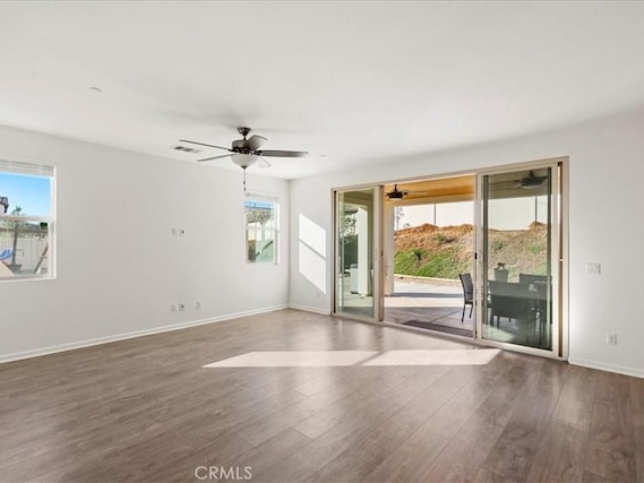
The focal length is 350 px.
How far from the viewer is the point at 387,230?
9.38m

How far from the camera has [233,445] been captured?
2.39 metres

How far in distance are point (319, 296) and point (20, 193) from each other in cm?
471

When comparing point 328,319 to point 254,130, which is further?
point 328,319

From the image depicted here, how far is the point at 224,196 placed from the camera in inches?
243

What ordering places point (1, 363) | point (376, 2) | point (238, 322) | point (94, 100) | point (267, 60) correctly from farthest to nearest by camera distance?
point (238, 322) > point (1, 363) > point (94, 100) > point (267, 60) > point (376, 2)

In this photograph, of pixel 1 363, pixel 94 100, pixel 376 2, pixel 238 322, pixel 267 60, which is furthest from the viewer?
pixel 238 322

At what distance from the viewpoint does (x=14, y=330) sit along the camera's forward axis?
3979mm

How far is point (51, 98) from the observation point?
3.18 m

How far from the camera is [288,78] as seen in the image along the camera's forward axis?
2844 millimetres

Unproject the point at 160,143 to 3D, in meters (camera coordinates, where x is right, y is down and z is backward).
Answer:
(-2.14, -1.30, -4.60)

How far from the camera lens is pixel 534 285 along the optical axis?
4.45 metres

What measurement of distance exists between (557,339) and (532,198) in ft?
5.58

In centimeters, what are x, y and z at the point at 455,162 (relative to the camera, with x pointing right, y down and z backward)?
(187, -111, -505)

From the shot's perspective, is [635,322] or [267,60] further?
[635,322]

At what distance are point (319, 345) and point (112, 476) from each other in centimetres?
291

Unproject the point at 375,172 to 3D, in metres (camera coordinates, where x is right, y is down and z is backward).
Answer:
(0.89, -1.16, -6.00)

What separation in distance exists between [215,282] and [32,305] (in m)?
2.52

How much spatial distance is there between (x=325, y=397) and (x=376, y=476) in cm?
108

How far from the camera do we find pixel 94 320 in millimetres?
4633

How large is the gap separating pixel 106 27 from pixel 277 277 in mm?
5354

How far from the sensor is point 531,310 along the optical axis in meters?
4.47
